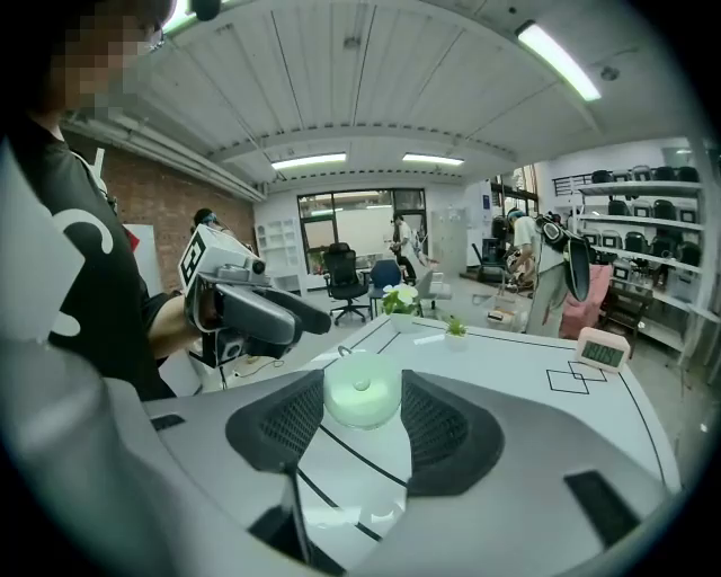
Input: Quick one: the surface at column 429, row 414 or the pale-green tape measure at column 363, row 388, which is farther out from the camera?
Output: The pale-green tape measure at column 363, row 388
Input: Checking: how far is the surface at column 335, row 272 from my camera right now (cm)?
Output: About 254.2 centimeters
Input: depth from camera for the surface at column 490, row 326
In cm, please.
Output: About 170.0 centimeters
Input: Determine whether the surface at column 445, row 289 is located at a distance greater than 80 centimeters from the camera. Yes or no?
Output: Yes
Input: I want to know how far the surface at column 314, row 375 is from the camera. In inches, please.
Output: About 4.0 inches
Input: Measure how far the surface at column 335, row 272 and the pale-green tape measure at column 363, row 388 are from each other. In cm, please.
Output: About 248.8 centimeters
